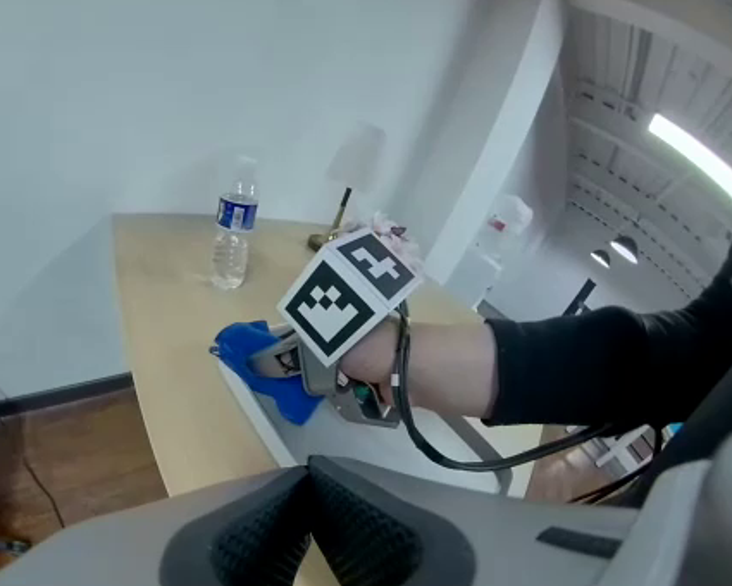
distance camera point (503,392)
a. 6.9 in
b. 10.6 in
a
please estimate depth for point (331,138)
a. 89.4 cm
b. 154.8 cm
a
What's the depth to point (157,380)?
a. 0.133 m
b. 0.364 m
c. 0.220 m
c
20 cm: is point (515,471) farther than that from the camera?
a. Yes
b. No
a
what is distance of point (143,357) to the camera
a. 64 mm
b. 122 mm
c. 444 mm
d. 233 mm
d
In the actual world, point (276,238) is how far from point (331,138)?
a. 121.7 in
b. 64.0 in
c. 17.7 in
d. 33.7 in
c
